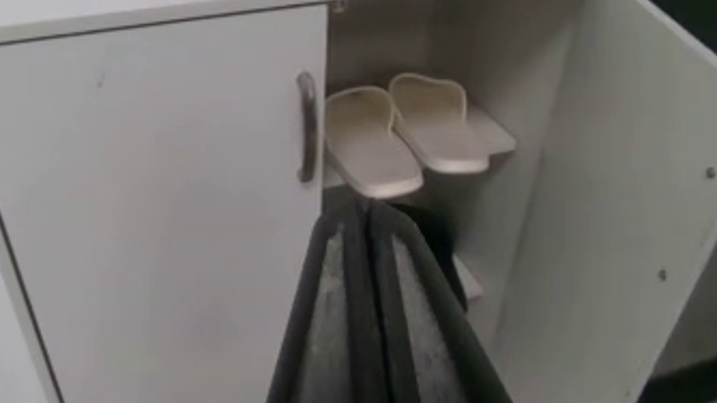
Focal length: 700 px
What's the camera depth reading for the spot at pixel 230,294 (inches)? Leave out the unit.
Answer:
24.9
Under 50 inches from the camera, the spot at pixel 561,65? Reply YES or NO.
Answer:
YES.
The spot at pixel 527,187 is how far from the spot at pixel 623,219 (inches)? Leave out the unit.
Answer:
5.8
